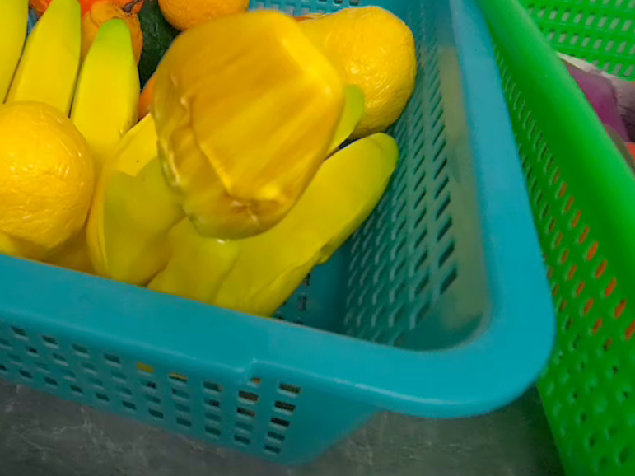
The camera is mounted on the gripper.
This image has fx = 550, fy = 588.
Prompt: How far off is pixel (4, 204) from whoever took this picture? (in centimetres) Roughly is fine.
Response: 17

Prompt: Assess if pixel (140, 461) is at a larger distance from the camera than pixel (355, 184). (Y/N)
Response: N.

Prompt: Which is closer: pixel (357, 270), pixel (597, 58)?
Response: pixel (357, 270)

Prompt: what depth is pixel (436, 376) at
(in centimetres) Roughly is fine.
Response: 12

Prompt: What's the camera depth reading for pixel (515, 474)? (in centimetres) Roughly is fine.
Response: 23

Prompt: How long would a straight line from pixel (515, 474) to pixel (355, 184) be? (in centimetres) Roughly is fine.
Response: 12

